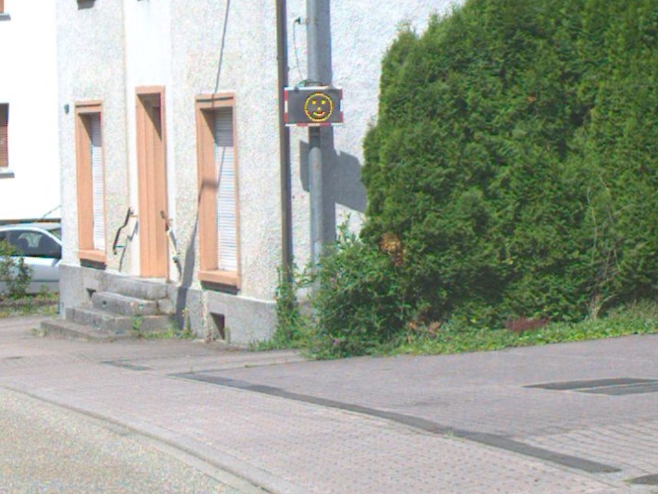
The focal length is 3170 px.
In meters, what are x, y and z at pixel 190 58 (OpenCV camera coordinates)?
(-1.75, -2.37, 40.11)

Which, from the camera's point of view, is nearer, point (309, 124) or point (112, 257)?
point (309, 124)

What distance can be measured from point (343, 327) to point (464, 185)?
6.35 feet

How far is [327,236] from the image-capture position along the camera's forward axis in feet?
116

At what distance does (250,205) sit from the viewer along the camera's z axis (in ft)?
125

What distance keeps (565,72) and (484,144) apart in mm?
1088

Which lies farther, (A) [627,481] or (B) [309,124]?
(B) [309,124]

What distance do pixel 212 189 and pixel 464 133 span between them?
8.89m

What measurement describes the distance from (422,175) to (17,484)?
13042mm

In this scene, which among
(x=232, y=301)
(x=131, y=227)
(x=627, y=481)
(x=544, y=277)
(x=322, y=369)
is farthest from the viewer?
(x=131, y=227)

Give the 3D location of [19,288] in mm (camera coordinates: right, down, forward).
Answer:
(-5016, 664, 51316)

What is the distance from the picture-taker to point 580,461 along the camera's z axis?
17715 millimetres

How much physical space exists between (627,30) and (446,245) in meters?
2.83

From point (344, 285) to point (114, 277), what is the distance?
45.3ft

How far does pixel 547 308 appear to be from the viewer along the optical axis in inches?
1224

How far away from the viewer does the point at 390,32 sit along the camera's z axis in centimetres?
3547

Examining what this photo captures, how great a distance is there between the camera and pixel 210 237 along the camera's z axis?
39100 millimetres

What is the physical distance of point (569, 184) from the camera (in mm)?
30977

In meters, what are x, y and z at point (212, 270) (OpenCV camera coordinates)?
(-1.44, 0.29, 39.13)

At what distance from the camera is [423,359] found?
2929 cm

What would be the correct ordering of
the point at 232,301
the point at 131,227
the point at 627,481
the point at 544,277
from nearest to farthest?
1. the point at 627,481
2. the point at 544,277
3. the point at 232,301
4. the point at 131,227

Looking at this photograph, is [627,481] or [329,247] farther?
[329,247]

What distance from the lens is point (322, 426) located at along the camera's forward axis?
72.5 ft
